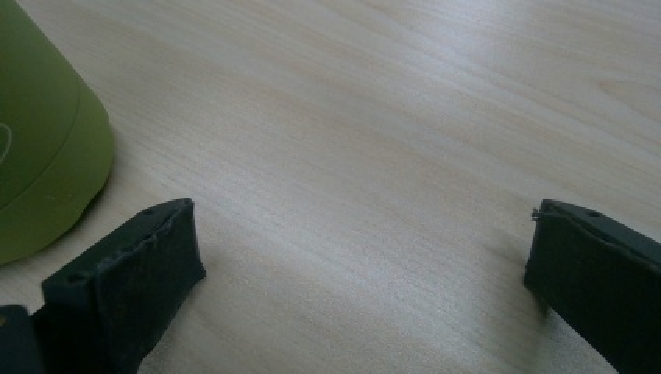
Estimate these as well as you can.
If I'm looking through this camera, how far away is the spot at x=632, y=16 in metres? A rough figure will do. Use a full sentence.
The camera sees the spot at x=632, y=16 at a depth of 0.15 m.
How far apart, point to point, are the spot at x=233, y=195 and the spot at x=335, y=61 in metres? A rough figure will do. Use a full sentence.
A straight line from the spot at x=233, y=195 to the spot at x=335, y=61 would be 0.07 m long.
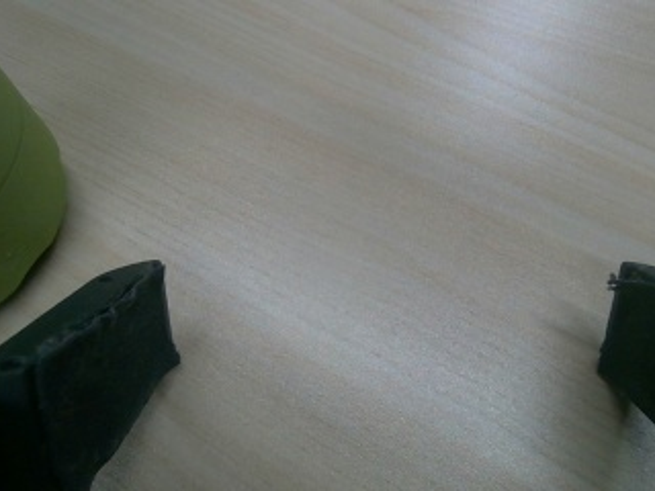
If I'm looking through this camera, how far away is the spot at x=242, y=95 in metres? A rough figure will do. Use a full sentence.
The camera sees the spot at x=242, y=95 at a depth of 0.13 m.
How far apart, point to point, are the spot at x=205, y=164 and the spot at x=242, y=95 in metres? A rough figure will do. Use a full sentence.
A straight line from the spot at x=205, y=164 to the spot at x=242, y=95 would be 0.03 m long.
